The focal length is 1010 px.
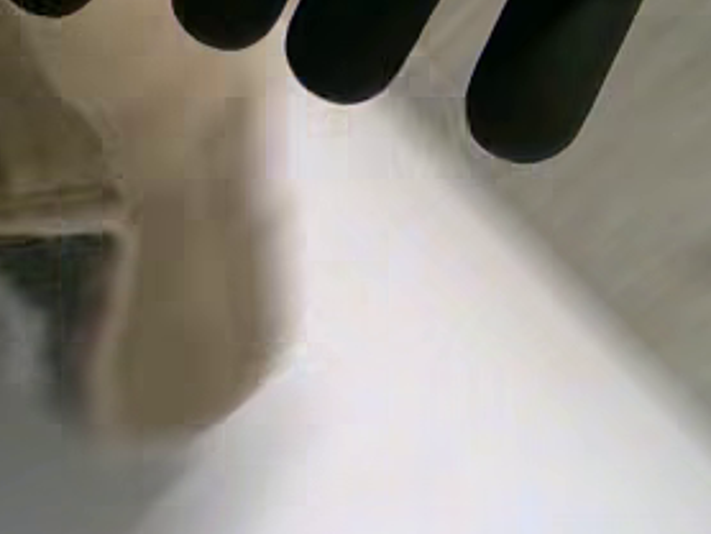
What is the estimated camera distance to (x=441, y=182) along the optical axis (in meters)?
0.602

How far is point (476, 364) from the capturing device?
0.415 metres

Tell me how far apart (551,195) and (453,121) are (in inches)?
2.99

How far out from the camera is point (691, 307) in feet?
2.008

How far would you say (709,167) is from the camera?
59.9 centimetres

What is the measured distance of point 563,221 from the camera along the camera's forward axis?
2.076 ft

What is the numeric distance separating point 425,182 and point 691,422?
203 millimetres

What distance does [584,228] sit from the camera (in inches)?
24.76

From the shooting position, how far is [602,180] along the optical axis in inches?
24.47

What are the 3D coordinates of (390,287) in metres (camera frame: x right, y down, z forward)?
(0.013, 0.007, 0.409)

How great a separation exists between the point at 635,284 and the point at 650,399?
0.240 feet

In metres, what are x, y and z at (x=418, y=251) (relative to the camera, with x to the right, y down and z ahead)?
(0.027, -0.008, 0.469)

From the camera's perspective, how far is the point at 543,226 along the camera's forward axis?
63.8 centimetres

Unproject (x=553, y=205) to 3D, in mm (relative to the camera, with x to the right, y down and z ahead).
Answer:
(118, -39, 633)

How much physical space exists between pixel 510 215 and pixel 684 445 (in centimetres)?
16.4

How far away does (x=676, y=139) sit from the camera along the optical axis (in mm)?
604
